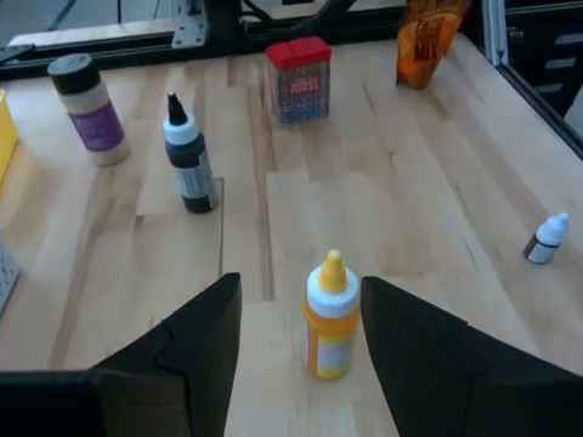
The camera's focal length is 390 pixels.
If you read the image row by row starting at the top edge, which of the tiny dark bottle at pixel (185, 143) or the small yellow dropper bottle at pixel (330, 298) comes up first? The tiny dark bottle.
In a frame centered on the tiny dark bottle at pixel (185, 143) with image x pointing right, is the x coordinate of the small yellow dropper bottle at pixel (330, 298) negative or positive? Positive.
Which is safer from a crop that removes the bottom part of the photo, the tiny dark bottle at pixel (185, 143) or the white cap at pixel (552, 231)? The tiny dark bottle.
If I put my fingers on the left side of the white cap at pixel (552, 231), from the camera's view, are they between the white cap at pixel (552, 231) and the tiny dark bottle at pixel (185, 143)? Yes.
